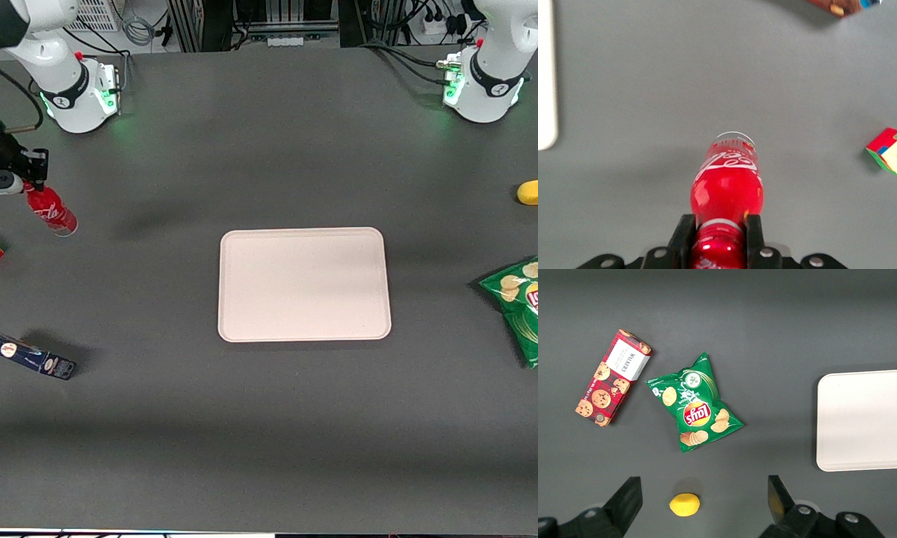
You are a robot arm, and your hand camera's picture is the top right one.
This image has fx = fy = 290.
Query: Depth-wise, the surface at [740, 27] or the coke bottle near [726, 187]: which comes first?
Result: coke bottle near [726, 187]
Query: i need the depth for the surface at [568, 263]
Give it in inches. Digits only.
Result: 21.4
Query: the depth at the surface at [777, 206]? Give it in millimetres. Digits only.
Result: 524
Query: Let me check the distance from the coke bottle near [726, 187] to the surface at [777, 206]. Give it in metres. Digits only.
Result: 0.371
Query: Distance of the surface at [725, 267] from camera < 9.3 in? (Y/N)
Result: Y
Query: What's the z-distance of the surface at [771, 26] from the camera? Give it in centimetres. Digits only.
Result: 46.3
